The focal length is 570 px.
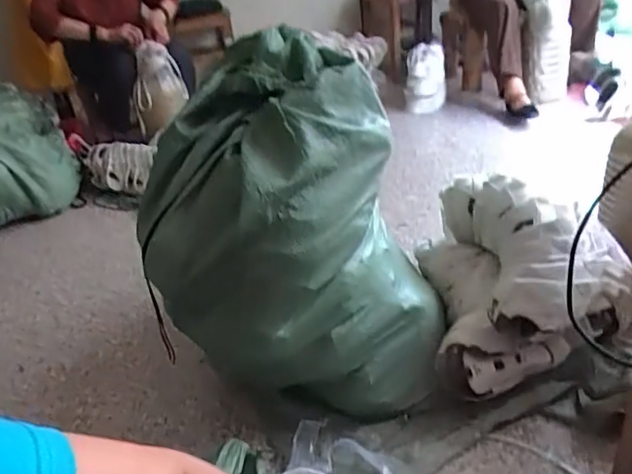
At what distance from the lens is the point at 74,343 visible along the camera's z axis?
1.34 m

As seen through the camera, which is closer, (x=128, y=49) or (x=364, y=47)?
(x=128, y=49)

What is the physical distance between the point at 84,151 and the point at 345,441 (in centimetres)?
168.3

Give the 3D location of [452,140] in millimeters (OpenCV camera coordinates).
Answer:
(544, -384, 2258)

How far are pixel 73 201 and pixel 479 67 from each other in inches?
75.47

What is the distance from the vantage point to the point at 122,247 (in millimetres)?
1670

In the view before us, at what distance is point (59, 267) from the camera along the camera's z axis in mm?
1646

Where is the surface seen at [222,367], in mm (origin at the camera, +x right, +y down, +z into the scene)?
(-170, 237, 1033)

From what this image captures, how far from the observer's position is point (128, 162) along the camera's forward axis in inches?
78.06

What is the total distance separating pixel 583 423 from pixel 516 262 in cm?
30.3

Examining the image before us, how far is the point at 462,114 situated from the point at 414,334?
134.6 cm

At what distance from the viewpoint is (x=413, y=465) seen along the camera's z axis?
36.45 inches

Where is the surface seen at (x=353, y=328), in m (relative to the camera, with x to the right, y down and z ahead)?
(0.064, 0.155, 0.966)

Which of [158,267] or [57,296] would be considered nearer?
[158,267]

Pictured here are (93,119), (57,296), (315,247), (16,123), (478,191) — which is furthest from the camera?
(93,119)

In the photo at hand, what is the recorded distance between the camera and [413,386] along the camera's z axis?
99.9 cm

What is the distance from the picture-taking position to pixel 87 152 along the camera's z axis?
217.4cm

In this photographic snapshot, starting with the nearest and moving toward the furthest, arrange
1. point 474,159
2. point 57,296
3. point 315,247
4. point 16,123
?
1. point 315,247
2. point 57,296
3. point 16,123
4. point 474,159

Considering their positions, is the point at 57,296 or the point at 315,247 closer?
the point at 315,247

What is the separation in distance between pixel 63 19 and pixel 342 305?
1.62 metres

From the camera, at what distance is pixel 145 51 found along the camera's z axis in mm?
2029

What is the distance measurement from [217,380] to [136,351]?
0.699 ft

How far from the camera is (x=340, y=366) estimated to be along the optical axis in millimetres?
968
